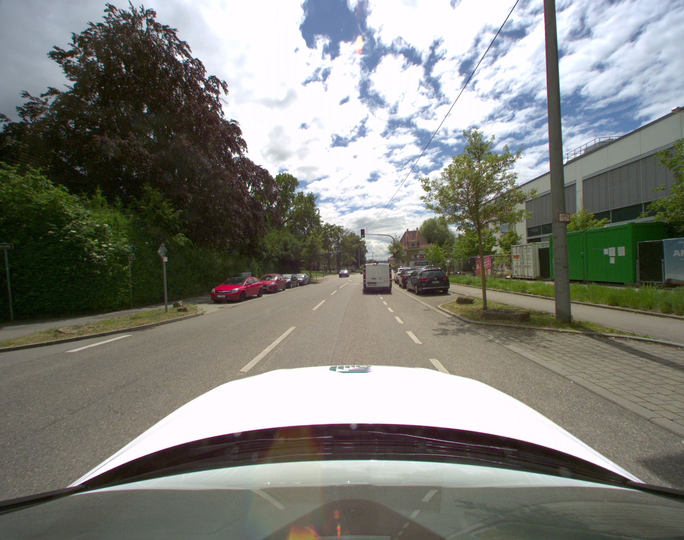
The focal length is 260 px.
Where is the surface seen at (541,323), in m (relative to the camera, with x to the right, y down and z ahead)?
(4.70, 1.30, 6.17)

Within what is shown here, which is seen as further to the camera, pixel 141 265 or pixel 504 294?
pixel 141 265

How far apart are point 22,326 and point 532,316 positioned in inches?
626

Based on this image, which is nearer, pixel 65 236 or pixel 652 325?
pixel 652 325

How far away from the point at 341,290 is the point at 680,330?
15203 millimetres

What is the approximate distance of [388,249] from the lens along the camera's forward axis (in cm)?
3404

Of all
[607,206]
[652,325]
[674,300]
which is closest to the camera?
[652,325]

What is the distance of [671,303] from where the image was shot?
6.16m

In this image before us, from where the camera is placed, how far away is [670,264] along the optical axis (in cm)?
1049

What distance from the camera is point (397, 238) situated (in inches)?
1343

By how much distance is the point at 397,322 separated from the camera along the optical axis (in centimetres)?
743

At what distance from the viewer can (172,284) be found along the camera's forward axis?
14862 mm

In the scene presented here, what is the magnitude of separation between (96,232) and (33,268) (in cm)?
237

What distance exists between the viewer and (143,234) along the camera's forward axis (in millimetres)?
13834

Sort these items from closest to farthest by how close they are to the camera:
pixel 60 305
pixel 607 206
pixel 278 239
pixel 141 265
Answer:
pixel 60 305 → pixel 141 265 → pixel 607 206 → pixel 278 239

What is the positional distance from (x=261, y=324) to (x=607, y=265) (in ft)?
55.3

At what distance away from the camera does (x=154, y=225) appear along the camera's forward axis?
47.0 feet

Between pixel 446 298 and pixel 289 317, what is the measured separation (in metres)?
7.72

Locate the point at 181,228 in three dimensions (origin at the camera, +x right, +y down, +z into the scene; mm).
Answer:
(-10961, -2613, 16948)

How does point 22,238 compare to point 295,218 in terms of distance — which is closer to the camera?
point 22,238

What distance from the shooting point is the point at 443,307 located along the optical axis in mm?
9356

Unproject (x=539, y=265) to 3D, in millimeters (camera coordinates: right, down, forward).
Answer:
(13834, -228, 18368)

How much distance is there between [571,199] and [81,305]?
124ft
